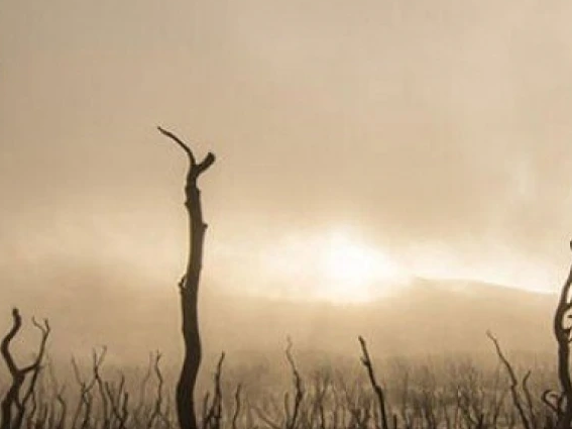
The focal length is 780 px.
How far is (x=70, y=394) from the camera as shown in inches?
3150

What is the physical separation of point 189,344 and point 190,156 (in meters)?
2.14

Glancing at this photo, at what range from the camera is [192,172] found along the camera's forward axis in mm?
9051

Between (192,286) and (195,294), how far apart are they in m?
0.11

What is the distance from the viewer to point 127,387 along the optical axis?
264ft

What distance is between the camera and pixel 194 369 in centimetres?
879

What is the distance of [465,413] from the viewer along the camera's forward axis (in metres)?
21.5

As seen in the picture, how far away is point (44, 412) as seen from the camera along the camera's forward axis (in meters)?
25.3

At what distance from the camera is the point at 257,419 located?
5954 centimetres

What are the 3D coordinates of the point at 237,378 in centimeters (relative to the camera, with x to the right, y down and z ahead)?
(-437, 1494, 7090)

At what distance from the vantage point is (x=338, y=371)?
155 feet

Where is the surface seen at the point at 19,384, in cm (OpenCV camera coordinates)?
(-507, 326, 1518)

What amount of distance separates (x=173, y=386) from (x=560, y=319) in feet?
221

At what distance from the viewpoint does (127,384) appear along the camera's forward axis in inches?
3131

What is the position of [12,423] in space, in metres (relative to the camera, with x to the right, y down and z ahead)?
(-6.35, 4.89, 18.49)

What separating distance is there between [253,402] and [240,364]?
55.2 feet

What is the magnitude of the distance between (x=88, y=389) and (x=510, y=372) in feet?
46.3
